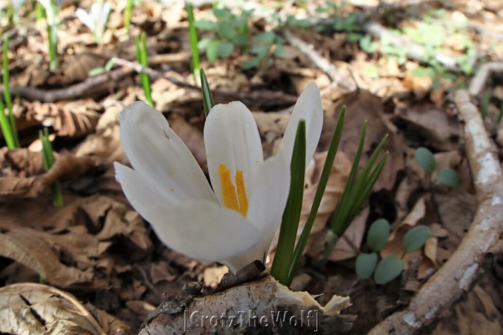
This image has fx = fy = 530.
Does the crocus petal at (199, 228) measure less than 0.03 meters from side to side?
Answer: yes
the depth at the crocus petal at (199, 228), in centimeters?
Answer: 12.9 centimeters from the camera.
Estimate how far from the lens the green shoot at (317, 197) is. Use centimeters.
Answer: About 16.2 centimeters from the camera.
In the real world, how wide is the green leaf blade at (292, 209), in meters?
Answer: About 0.004 meters across.
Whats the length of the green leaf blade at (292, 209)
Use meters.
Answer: It comes to about 0.047 meters.
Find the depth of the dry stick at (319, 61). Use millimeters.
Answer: The camera is 376 millimeters from the dry stick at (319, 61).
